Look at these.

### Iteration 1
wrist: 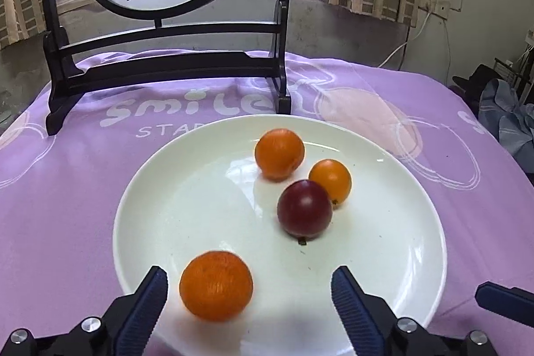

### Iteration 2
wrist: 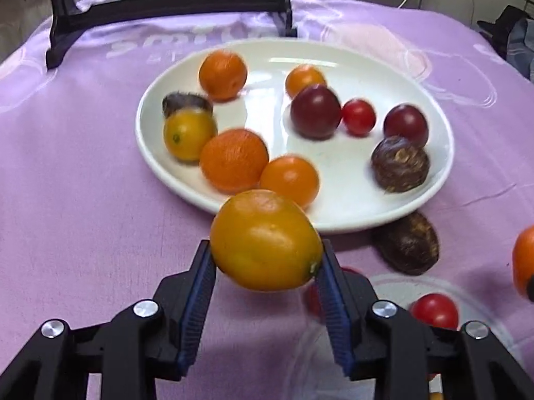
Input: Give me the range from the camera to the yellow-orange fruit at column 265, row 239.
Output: 100 millimetres
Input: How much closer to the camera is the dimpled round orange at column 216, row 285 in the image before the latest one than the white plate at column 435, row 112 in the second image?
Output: 102 millimetres
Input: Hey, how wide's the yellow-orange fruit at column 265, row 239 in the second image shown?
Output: 40 millimetres
